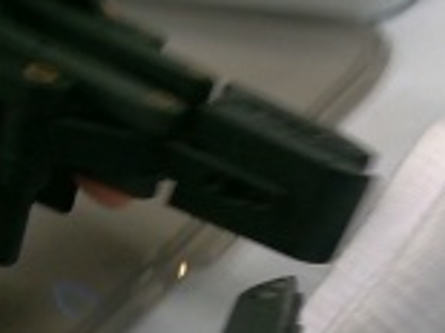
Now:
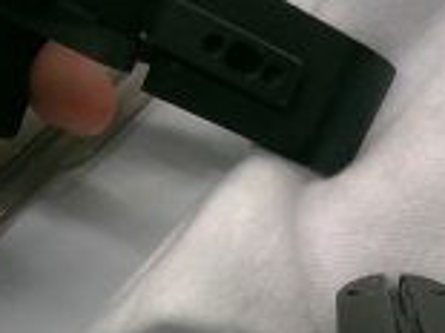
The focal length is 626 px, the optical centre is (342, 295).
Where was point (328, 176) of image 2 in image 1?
moved
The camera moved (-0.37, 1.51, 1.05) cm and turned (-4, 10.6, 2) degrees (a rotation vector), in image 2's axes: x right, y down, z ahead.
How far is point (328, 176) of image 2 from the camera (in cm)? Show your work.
Same point in image 1: it moved, so can't triangulate
Estimated depth ~ 11.5 cm
